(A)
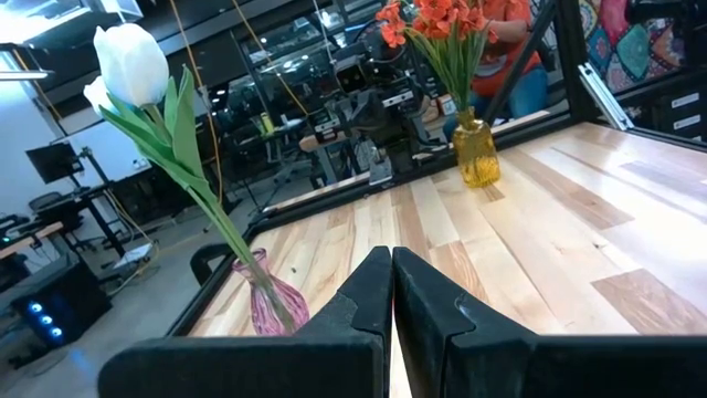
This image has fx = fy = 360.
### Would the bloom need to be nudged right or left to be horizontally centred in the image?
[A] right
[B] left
A

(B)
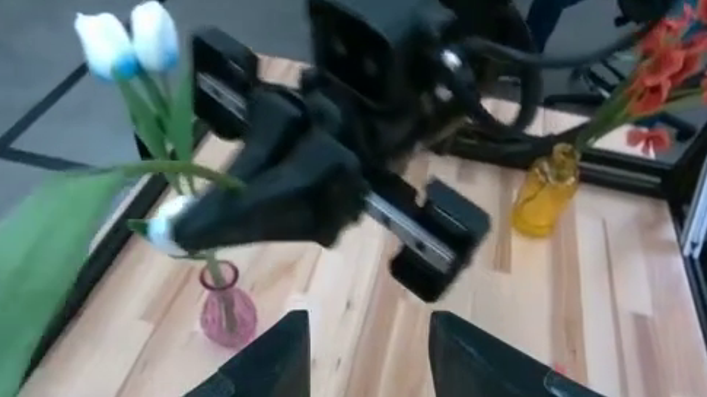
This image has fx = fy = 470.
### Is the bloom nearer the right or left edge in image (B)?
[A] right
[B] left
A

